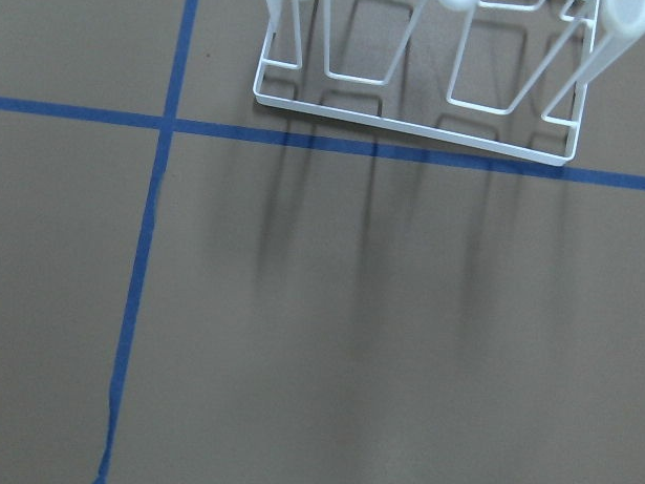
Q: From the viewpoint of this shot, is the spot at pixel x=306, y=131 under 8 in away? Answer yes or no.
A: No.
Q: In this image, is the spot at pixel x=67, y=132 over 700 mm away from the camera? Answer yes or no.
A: No.
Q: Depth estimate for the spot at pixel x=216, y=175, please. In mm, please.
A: 352 mm.
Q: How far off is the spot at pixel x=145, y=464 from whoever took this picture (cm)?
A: 32.9 cm.
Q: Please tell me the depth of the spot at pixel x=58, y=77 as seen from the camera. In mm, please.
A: 366 mm.
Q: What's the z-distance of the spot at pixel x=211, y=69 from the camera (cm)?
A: 36.2 cm.
